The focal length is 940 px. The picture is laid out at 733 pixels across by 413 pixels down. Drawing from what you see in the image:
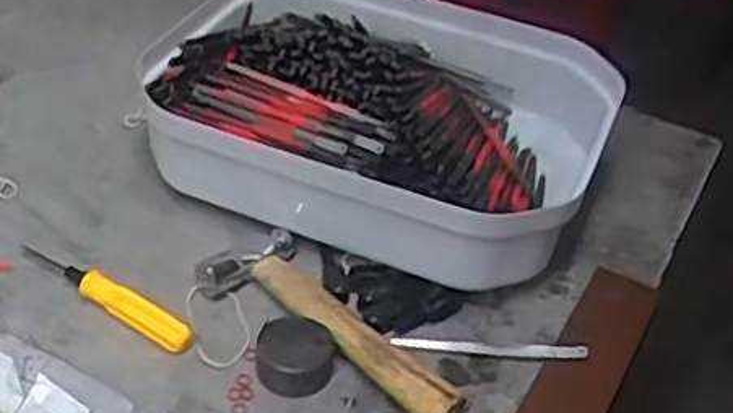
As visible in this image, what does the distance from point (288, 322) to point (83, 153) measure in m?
0.22

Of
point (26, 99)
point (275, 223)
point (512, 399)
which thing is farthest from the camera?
point (26, 99)

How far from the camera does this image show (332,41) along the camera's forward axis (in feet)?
1.96

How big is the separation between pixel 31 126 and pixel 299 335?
0.28 m

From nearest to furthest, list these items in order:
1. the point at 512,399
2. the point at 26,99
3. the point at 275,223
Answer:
the point at 512,399
the point at 275,223
the point at 26,99

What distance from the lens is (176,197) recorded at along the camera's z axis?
0.57 metres

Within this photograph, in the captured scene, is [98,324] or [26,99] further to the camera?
[26,99]

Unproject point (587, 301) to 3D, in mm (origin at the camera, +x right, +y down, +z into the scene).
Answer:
(124, 53, 533)

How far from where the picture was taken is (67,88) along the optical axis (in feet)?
2.20

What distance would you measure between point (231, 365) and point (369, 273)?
3.85 inches

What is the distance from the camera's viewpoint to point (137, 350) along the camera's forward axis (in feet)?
1.57

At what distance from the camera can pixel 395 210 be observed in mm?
496

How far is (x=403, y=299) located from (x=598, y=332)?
0.348ft

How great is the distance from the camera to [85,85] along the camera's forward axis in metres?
0.68

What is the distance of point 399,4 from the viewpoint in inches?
26.54

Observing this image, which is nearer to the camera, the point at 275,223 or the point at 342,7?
the point at 275,223

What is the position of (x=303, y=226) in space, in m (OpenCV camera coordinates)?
(-0.037, 0.012, 0.542)

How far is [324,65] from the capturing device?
0.60m

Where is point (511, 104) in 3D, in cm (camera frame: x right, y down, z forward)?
(10.0, -7.0, 66.3)

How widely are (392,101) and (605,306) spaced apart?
0.18 m

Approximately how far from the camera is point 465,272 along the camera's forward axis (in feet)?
1.69

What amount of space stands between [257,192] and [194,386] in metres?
0.13
